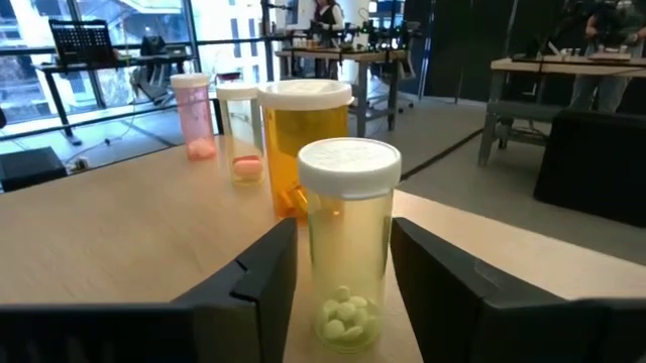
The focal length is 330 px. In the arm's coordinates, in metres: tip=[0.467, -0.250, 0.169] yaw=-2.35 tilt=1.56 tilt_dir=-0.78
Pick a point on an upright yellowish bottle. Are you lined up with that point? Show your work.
Upright yellowish bottle: at (347, 242)
Going straight down, the gripper lands at: (352, 233)
Error right in the image: about -0.002 m
Error up in the image: about -0.013 m
Image right, in the arm's axes = (cos(yaw), sin(yaw)) = (cos(-2.35), sin(-2.35)) = (-0.703, -0.711)
Image up, in the arm's axes = (-sin(yaw), cos(yaw)) = (0.711, -0.703)
Move = error right * image right + error up * image up = -0.002 * (-0.703, -0.711) + (-0.013) * (0.711, -0.703) = (-0.008, 0.011) m
Goal = tip + move = (0.467, -0.250) + (-0.008, 0.011) = (0.459, -0.239) m
Distance to move = sqrt((-0.008)^2 + 0.011^2) = 0.014 m
Lined up (within 0.02 m)? 0.014 < 0.02, so yes
